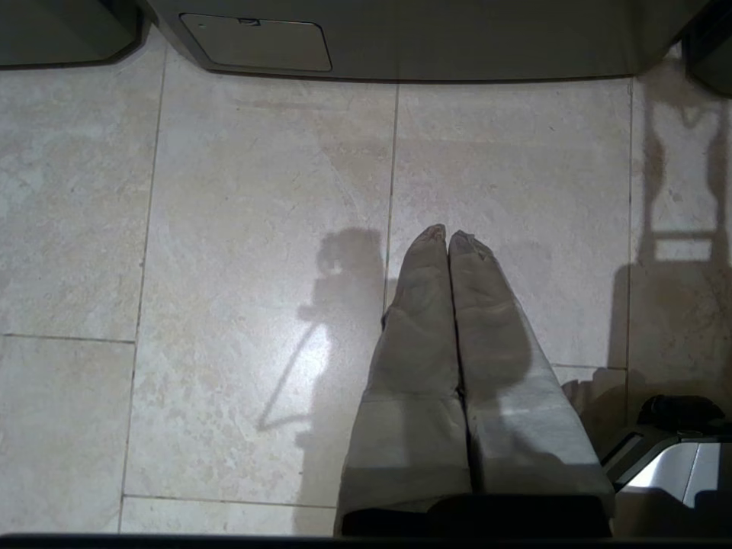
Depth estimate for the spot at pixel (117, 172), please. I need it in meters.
0.711
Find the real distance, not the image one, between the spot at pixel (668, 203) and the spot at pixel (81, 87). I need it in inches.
32.7
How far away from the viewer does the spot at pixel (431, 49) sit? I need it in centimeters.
59.4
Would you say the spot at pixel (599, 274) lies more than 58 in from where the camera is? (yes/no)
no
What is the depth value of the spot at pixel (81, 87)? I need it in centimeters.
72.4
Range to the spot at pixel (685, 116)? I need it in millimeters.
662
